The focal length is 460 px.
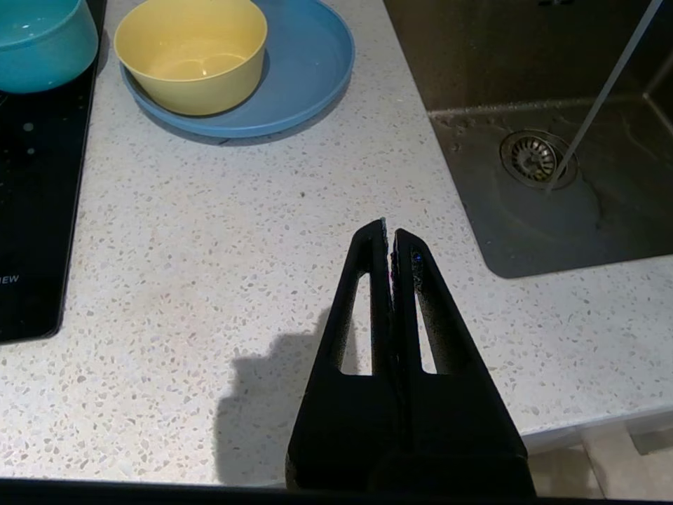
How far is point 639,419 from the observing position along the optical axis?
0.892 ft

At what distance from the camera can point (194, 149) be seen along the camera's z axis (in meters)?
0.358

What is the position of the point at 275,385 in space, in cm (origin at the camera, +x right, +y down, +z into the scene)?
(-3.6, 7.9, 26.8)

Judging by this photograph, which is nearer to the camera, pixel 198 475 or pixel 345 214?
pixel 198 475

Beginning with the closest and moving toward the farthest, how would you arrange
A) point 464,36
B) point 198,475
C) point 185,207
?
point 198,475 → point 185,207 → point 464,36

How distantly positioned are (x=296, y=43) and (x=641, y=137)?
1.838 ft

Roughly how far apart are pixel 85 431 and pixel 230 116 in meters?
0.252

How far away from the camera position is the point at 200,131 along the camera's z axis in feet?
1.158

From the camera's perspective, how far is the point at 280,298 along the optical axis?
0.298 m

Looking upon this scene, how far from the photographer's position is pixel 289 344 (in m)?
0.281

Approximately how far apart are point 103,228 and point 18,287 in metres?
0.064

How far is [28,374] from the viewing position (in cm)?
26.6

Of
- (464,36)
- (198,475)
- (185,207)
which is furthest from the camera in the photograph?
(464,36)

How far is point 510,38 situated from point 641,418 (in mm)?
528

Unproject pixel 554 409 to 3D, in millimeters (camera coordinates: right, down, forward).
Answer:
(130, 94, 264)

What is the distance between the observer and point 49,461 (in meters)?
0.243

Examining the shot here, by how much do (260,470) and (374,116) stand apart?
11.14 inches

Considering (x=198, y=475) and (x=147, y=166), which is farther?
(x=147, y=166)

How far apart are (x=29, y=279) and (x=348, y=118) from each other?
0.264 meters

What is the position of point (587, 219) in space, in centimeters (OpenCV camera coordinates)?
(34.5, -4.5, 61.0)

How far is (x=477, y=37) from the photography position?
60.9 centimetres

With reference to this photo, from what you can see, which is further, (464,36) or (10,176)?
(464,36)

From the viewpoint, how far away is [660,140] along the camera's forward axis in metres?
0.669
